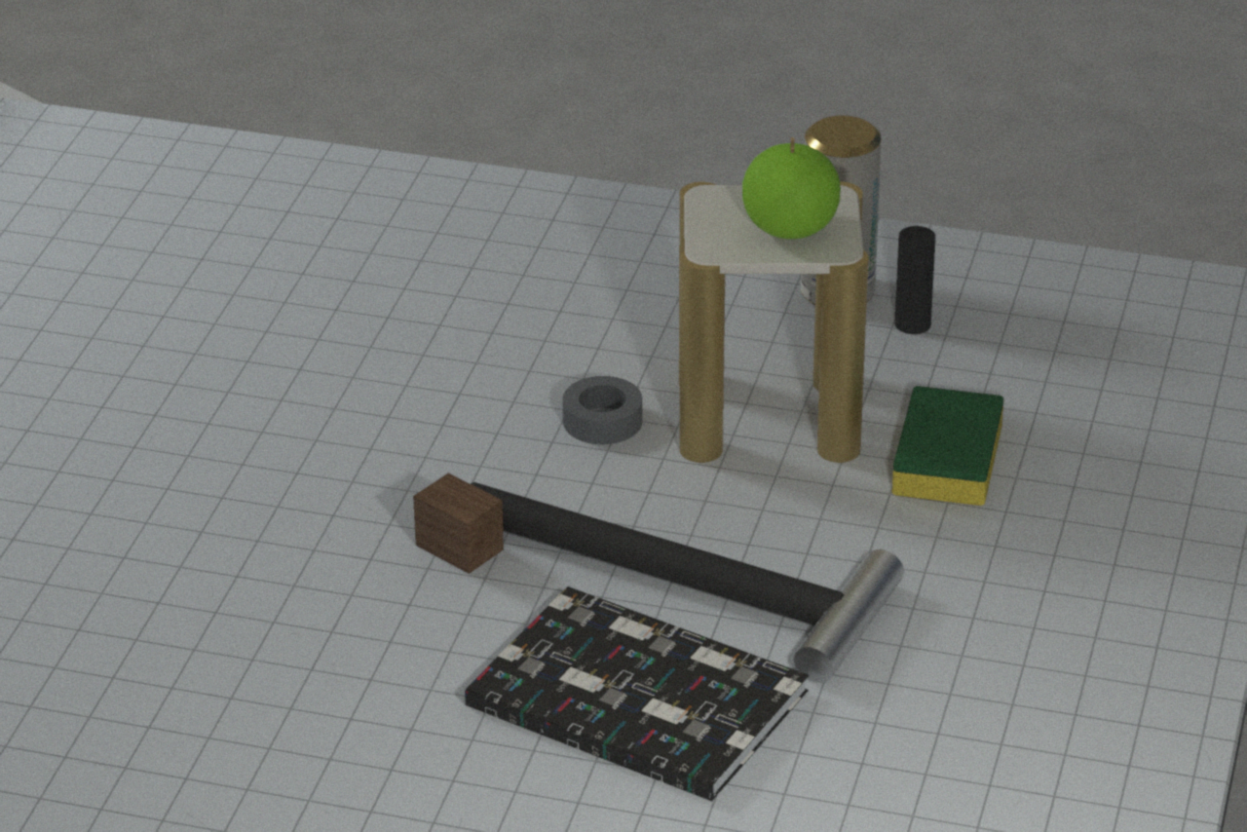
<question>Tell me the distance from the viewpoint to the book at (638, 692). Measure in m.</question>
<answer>Roughly 2.18 metres from the viewpoint.</answer>
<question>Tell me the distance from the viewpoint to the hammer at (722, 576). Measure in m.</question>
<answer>Roughly 2.26 metres from the viewpoint.</answer>
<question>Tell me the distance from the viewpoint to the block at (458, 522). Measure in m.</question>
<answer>Roughly 2.28 metres from the viewpoint.</answer>
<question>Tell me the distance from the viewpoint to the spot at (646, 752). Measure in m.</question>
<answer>Roughly 2.14 metres from the viewpoint.</answer>
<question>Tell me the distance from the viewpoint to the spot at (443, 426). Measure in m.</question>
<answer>Roughly 2.44 metres from the viewpoint.</answer>
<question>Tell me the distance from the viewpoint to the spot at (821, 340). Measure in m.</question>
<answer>Roughly 2.36 metres from the viewpoint.</answer>
